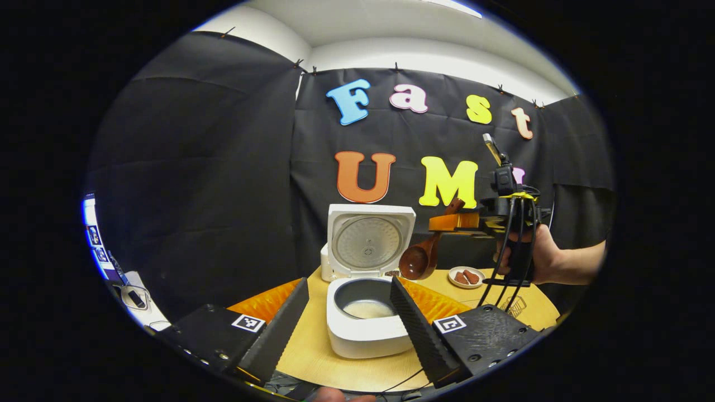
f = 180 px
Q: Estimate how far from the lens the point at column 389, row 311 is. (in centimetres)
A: 42.9 centimetres or so.
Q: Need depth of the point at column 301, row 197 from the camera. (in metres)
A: Looks like 0.921 metres.
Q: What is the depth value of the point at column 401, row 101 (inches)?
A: Approximately 32.3 inches.
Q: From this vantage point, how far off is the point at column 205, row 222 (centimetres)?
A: Close to 49.6 centimetres.
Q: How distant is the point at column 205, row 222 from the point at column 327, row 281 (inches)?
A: It's about 21.9 inches.
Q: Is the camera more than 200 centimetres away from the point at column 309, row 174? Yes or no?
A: no
